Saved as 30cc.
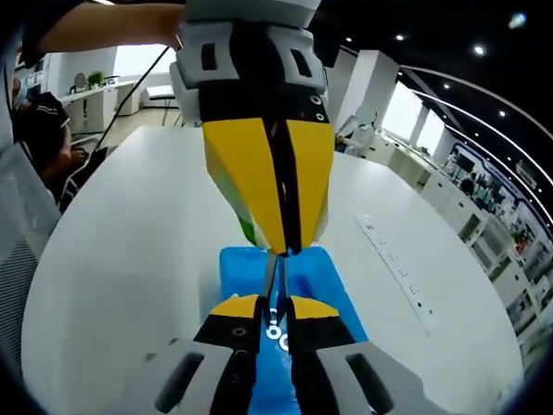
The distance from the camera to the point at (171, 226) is twenty-five centimetres.
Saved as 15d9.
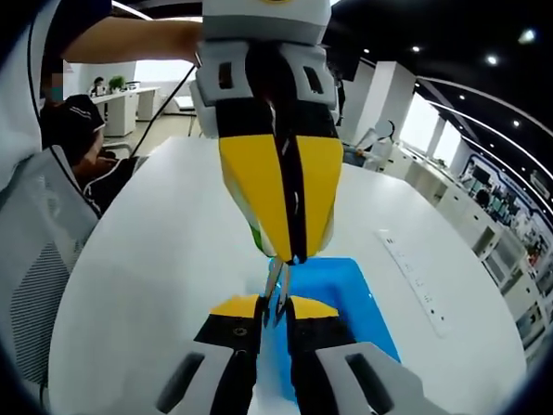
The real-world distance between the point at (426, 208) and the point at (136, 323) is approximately one hundred one centimetres.
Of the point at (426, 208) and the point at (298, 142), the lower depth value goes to the point at (298, 142).
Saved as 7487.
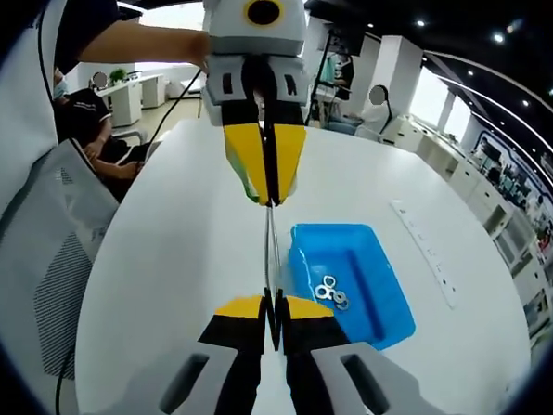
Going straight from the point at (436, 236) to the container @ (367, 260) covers twenty-nine centimetres.
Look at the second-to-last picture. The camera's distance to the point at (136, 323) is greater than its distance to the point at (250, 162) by eight centimetres.
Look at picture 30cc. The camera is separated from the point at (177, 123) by two hundred sixty-seven centimetres.
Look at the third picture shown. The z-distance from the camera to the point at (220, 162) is forty-two centimetres.
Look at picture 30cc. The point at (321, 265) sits twenty-two centimetres from the camera.
